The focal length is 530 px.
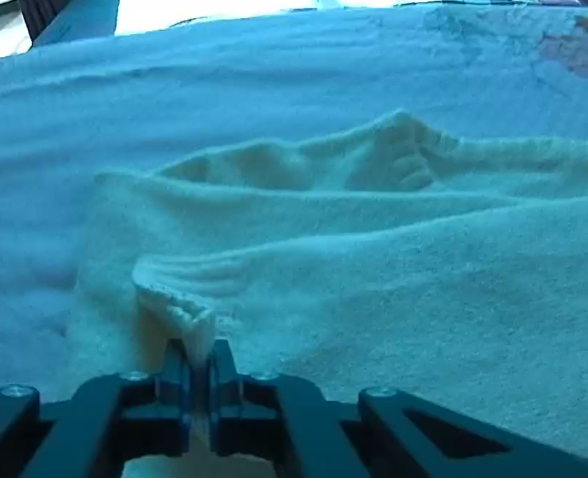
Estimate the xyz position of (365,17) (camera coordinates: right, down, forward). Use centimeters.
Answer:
(5.3, -14.9, 34.4)

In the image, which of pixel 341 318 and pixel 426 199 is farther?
pixel 426 199

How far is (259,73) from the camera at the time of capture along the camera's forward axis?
30.7 centimetres

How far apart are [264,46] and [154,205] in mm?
160

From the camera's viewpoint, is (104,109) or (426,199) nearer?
(426,199)

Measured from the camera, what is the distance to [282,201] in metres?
0.20

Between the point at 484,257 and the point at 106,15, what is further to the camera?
the point at 106,15

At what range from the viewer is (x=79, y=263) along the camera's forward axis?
213 millimetres

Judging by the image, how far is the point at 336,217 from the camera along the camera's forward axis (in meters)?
0.20

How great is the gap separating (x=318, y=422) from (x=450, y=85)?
239mm

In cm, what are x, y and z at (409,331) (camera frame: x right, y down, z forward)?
(3.3, 2.6, 14.9)

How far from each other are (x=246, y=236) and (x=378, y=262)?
0.162 ft

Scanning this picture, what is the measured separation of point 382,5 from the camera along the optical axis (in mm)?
1029

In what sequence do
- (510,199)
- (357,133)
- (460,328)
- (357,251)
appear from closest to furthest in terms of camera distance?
1. (460,328)
2. (357,251)
3. (510,199)
4. (357,133)

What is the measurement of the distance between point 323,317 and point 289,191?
82 mm

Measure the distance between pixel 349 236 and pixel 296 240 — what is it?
0.02 metres

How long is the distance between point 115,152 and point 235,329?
0.16m

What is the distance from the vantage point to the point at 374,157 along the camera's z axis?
0.753 feet

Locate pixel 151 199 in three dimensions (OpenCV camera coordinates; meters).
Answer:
(-0.060, -0.017, 0.222)

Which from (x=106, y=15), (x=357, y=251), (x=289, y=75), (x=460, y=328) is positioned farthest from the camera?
(x=106, y=15)

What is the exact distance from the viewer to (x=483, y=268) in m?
0.16

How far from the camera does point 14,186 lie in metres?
0.27

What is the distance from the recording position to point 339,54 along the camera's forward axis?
312 millimetres
